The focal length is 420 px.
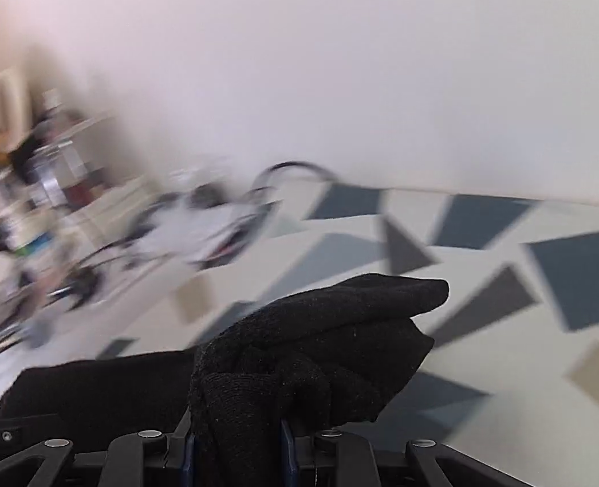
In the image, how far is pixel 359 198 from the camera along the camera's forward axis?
555mm

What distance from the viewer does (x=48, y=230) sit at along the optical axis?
781mm

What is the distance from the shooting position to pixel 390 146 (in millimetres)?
518

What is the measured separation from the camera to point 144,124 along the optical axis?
75.5 cm

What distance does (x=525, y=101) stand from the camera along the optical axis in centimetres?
39.1

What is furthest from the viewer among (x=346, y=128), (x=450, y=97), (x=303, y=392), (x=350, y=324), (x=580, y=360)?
(x=346, y=128)

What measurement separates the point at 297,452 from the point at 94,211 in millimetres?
770

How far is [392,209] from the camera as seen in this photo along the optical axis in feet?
1.66

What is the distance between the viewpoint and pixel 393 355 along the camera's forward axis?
142mm

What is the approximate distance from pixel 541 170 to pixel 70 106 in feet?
2.99

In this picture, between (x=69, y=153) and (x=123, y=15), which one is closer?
(x=123, y=15)

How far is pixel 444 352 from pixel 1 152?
3.444 ft

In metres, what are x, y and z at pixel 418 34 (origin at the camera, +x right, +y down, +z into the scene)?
(0.135, -0.232, 0.420)

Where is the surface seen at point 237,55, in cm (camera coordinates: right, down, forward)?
(-7.9, -27.1, 56.6)

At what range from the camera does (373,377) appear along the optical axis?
13.7cm

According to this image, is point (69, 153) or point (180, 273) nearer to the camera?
point (180, 273)

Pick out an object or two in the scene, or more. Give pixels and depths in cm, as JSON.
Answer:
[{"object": "patterned bench", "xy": [547, 281], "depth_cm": 33.0}]

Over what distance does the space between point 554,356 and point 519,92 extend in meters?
0.27
